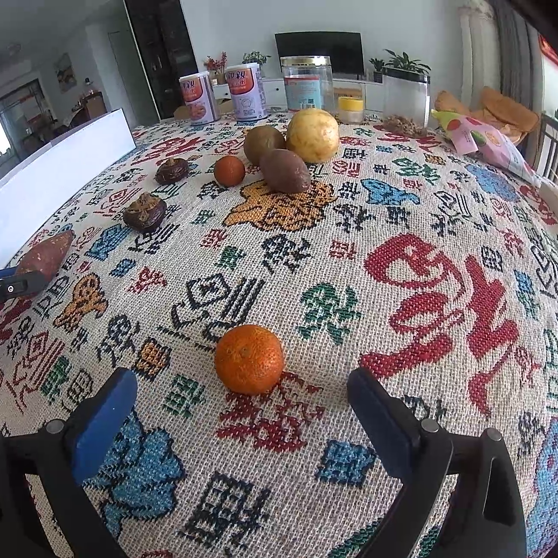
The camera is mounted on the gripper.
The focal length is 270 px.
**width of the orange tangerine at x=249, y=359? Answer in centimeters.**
roughly 3.1 cm

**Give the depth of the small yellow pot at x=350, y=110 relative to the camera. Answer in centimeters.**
Roughly 33.4 cm from the viewpoint.

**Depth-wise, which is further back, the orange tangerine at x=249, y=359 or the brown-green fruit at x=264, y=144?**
Farther: the brown-green fruit

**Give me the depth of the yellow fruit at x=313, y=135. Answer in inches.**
Somewhere near 8.5 in.

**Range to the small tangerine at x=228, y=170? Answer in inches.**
Close to 9.2 in.

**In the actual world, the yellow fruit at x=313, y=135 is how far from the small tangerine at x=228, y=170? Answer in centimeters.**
Close to 9.0 cm.

